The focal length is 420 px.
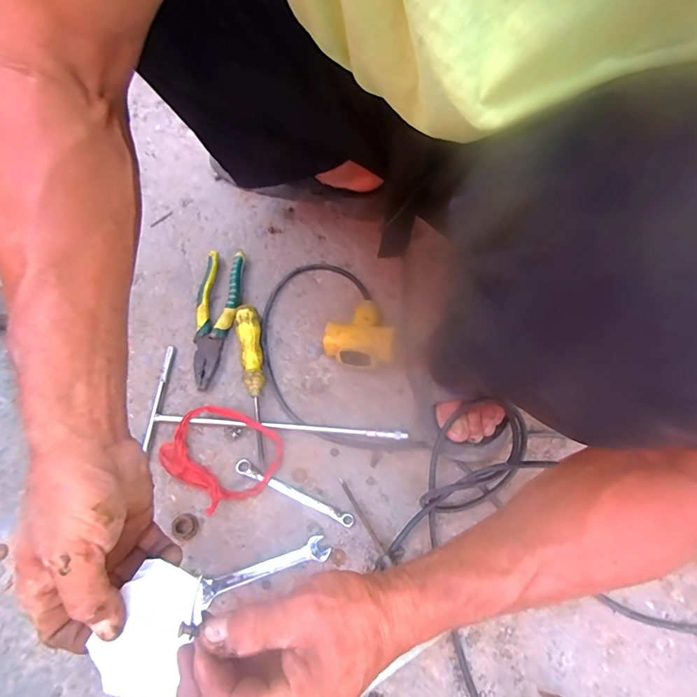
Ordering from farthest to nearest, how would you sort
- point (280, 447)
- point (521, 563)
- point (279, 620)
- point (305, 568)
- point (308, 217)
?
point (308, 217) > point (280, 447) > point (305, 568) > point (521, 563) > point (279, 620)

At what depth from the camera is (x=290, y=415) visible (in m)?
0.491

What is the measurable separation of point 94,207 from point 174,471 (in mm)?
283

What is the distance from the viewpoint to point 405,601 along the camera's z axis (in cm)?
26.1

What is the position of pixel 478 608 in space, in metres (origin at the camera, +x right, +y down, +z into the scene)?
(0.082, 0.164, 0.263)

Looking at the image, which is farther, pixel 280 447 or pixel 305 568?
pixel 280 447

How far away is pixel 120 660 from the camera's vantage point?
0.250 meters

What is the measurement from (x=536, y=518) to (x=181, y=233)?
567mm

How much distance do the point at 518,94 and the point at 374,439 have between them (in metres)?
0.369

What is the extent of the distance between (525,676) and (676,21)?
497mm

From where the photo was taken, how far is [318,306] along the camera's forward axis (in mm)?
560

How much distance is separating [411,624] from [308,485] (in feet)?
0.727

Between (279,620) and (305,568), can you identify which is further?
(305,568)

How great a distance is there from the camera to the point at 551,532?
0.273m

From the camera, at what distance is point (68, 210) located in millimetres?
260

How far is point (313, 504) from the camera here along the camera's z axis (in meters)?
0.447

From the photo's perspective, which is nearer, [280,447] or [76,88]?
[76,88]

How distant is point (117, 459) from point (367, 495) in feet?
0.890

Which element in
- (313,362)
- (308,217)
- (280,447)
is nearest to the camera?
(280,447)

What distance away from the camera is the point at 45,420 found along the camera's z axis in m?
0.252

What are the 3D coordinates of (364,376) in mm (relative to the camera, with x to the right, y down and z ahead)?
(20, 35, 530)

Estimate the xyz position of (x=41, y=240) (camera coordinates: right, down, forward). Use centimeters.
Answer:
(-18.6, -6.6, 25.4)

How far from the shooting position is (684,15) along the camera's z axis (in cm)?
13.6
